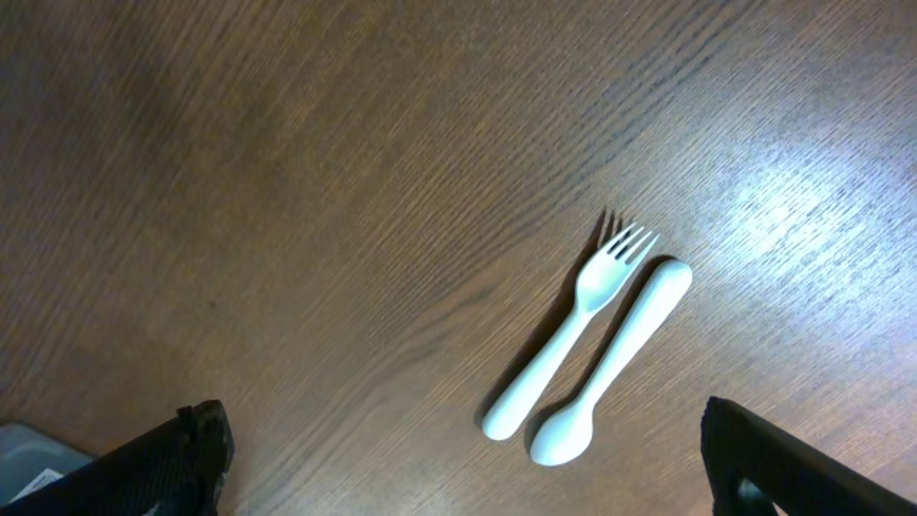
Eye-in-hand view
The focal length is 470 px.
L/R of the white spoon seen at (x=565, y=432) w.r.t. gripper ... right
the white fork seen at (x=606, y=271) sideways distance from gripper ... right by 3.2 inches
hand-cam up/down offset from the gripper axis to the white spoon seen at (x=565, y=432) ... down by 5.9 inches
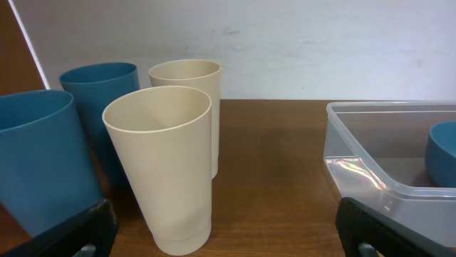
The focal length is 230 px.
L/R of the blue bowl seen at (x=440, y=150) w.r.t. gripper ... right
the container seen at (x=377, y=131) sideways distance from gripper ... right by 9.5 inches
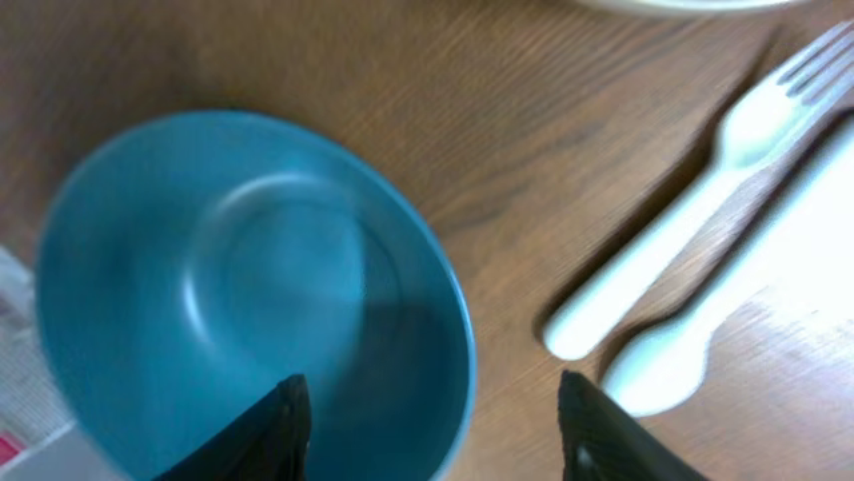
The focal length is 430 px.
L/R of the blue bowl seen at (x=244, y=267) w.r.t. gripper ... left
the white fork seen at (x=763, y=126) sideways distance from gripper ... right by 5.1 inches
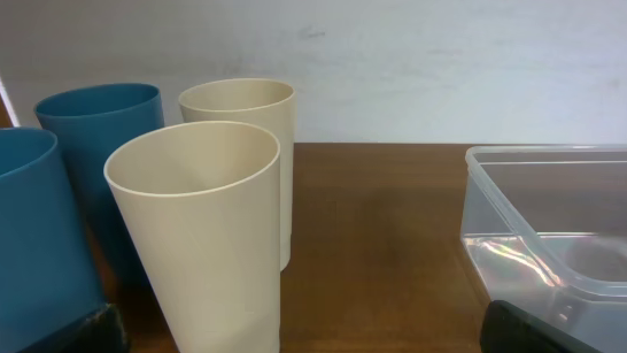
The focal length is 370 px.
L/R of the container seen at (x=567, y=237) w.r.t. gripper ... right
